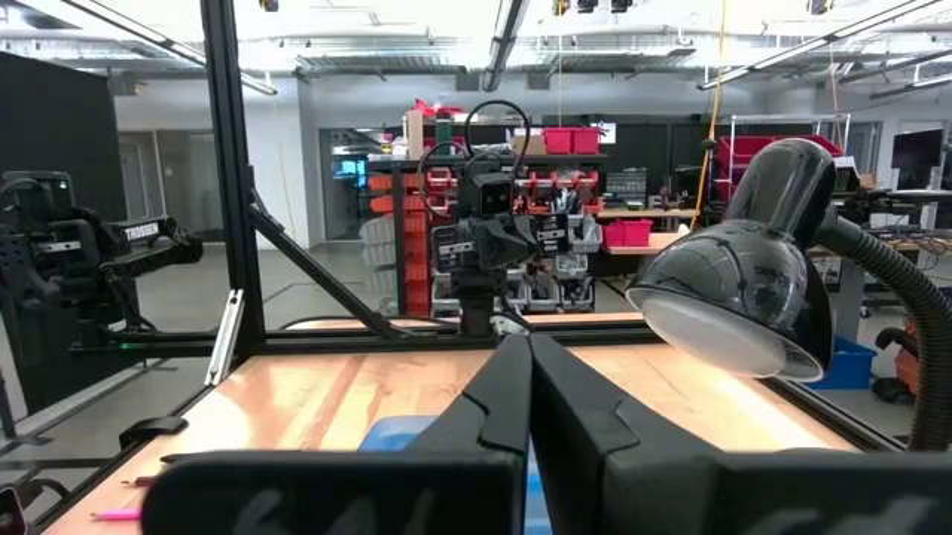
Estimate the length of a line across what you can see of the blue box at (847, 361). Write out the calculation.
True size ≈ 25.4 cm
Endpoints: (837, 388), (855, 343)
Apparent size = √((855 − 837)² + (388 − 343)²) = 48 px
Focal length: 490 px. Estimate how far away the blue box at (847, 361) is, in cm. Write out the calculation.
Depth = focal length × true size ÷ apparent size = 490 × 25.4 ÷ 48 = 259.3 cm
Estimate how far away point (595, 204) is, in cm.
223.6
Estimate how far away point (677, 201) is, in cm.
351.7
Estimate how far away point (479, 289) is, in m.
0.761
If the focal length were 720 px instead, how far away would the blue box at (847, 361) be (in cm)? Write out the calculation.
Depth = focal length × true size ÷ apparent size = 720 × 25.4 ÷ 48 = 381.0 cm
